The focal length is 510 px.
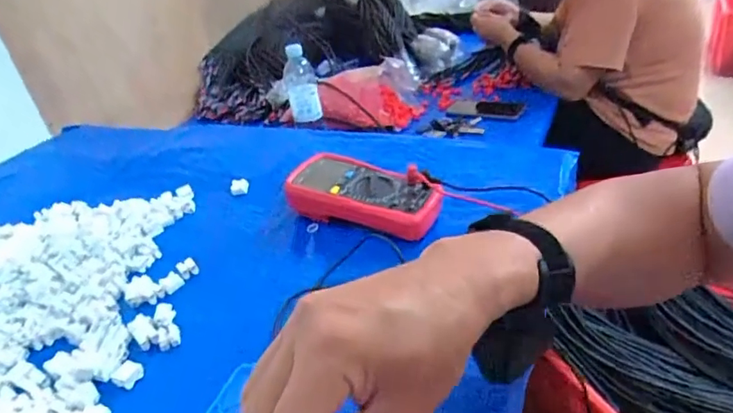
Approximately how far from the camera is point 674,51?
1.099 metres

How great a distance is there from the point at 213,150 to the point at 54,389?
1.459 feet

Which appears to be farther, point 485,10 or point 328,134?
point 485,10

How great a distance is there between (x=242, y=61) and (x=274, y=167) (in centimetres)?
77.2

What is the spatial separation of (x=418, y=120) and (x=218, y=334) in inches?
29.07

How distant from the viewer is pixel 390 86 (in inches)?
45.16

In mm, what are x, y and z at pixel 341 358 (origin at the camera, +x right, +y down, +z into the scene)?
(-11, 69, 234)

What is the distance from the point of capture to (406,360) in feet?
0.806

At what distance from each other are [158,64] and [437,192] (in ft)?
3.208

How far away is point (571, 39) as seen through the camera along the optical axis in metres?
1.131

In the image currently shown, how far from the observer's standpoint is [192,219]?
686mm

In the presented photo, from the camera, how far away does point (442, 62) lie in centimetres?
141.1

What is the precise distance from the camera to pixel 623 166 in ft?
4.150

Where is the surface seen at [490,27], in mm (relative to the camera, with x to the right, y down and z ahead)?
(316, -454, 1288)

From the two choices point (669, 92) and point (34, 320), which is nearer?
point (34, 320)

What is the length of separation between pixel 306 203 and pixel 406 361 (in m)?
0.364

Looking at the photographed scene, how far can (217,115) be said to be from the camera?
4.338 ft

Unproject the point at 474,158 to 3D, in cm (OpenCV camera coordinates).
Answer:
(15.0, -6.6, 70.9)

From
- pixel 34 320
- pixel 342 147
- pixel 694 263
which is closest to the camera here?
pixel 694 263

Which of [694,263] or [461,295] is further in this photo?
[694,263]

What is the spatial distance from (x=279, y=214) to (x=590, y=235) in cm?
36.9

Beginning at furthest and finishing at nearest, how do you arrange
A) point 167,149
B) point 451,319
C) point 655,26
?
point 655,26 → point 167,149 → point 451,319

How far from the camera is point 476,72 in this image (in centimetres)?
135.7
